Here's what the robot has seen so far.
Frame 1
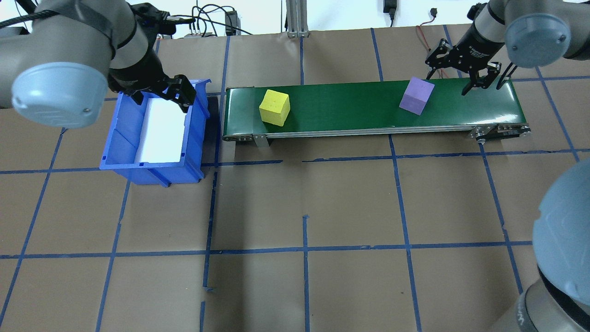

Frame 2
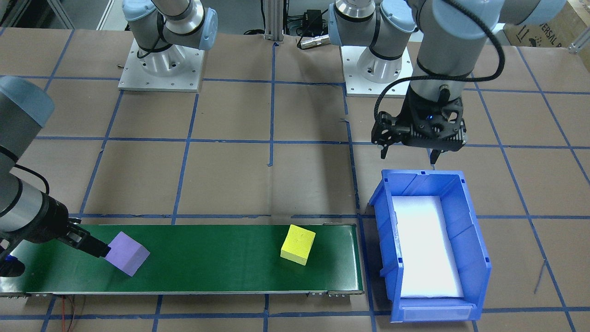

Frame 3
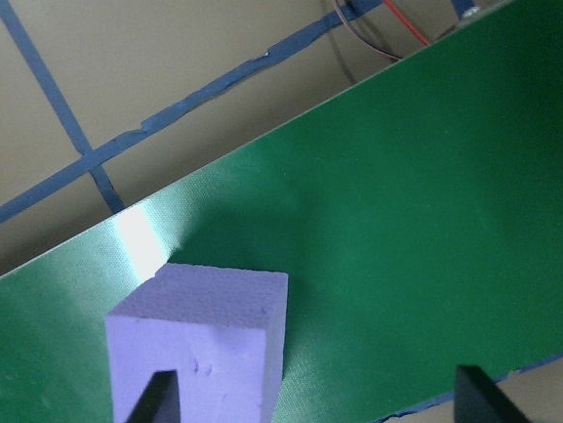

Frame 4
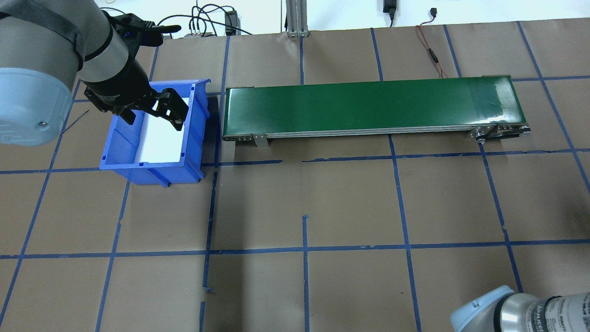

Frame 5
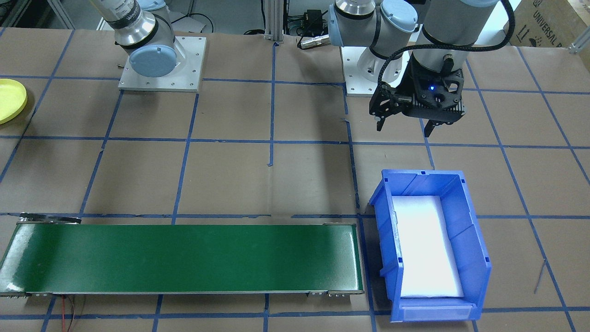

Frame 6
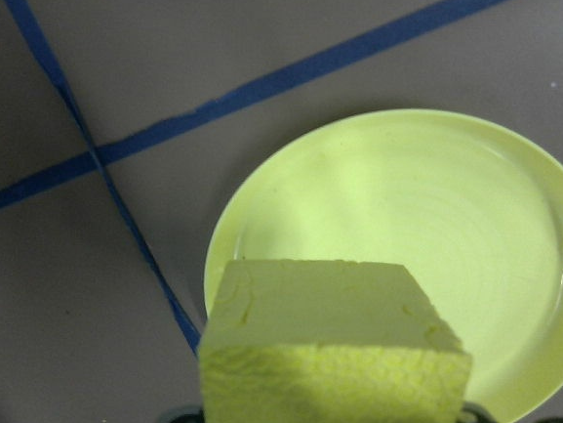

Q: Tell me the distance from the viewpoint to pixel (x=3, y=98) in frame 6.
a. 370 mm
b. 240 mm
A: b.
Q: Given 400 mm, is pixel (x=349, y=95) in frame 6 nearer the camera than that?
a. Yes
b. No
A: a.
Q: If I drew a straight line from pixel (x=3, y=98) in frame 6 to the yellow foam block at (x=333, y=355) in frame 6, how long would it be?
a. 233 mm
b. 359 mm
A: a.
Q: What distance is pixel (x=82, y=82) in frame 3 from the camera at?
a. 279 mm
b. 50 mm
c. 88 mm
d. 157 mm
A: a.
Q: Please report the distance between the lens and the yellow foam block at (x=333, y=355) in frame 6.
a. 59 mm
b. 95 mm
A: b.
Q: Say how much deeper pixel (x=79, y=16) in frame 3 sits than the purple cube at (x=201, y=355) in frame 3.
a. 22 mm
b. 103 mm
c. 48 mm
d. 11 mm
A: b.
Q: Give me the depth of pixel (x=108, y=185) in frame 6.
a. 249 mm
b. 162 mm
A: a.
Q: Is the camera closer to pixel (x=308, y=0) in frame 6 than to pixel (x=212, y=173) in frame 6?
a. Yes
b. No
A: a.
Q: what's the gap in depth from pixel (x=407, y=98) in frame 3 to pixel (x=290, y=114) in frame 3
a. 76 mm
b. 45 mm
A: a.
